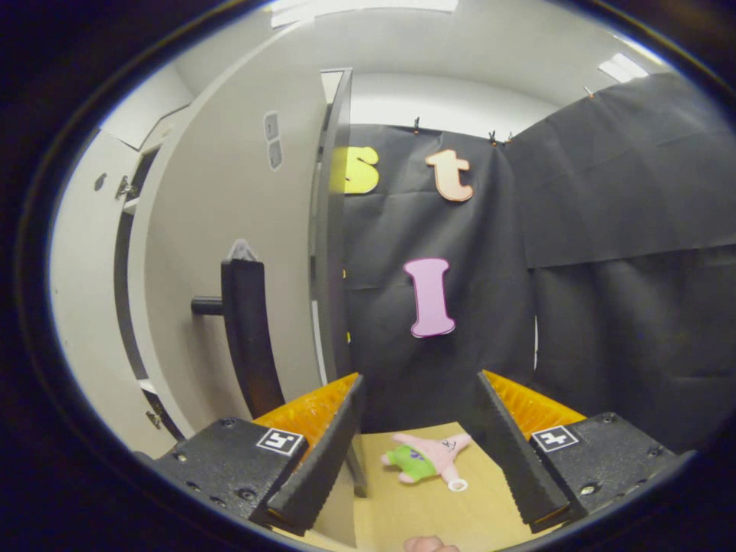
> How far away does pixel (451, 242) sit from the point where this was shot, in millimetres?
857
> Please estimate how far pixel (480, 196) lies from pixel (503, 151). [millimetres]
348
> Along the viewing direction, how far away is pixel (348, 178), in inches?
34.5
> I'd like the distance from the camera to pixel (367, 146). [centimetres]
90.6
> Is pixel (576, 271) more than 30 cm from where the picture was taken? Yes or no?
Yes
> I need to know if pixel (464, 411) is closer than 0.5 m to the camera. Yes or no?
No
